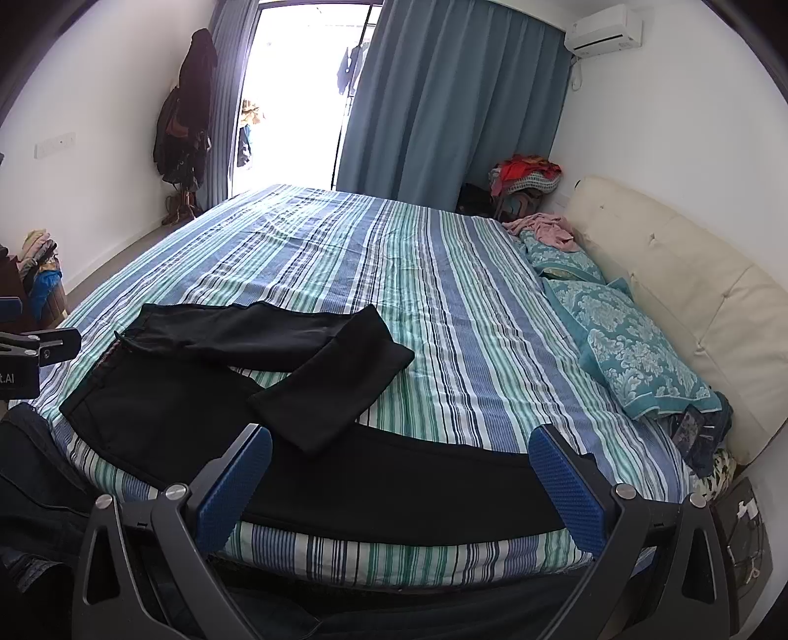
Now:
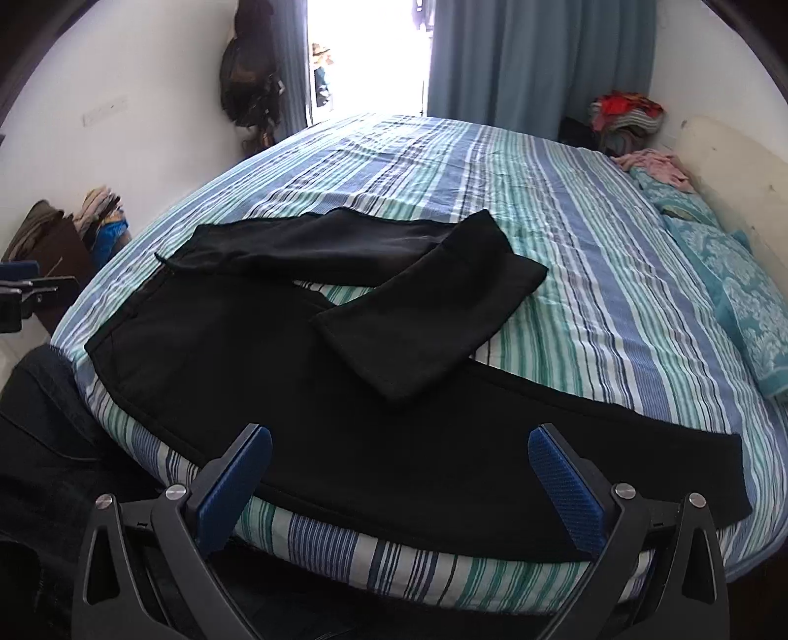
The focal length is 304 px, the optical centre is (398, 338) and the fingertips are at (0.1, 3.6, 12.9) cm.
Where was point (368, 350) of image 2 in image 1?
[288, 420]
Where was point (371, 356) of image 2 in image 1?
[291, 424]
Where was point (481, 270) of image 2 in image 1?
[364, 358]
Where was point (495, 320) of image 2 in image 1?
[371, 396]
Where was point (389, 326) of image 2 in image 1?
[301, 403]
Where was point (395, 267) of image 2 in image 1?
[302, 356]
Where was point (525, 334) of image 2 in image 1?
[396, 401]
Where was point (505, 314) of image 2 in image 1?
[379, 390]
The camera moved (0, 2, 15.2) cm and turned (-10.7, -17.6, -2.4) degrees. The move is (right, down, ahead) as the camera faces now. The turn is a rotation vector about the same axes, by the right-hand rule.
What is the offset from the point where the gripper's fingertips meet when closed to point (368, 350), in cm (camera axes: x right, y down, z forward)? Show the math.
Match in image 1: (288, 420)
Lens distortion: too large to triangulate
Depth ≈ 26.9 cm
Right of the camera = (x - centre x) · depth / focal length = (368 - 398) · 26.9 / 304 = -2.7 cm
Down from the camera = (y - centre y) · depth / focal length = (350 - 338) · 26.9 / 304 = 1.1 cm
From the fingertips = (right, down, depth) - fingertips = (-2.7, 1.1, 26.9) - (0.1, 3.6, 12.9) = (-2.8, -2.5, 14.0) cm
Between the fingers? no
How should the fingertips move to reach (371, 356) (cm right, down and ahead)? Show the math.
Match in image 1: (291, 424)
Lens distortion: too large to triangulate
Depth ≈ 26.5 cm
Right of the camera = (x - centre x) · depth / focal length = (371 - 398) · 26.5 / 304 = -2.4 cm
Down from the camera = (y - centre y) · depth / focal length = (356 - 338) · 26.5 / 304 = 1.6 cm
From the fingertips = (right, down, depth) - fingertips = (-2.4, 1.6, 26.5) - (0.1, 3.6, 12.9) = (-2.5, -2.0, 13.6) cm
Between the fingers? no
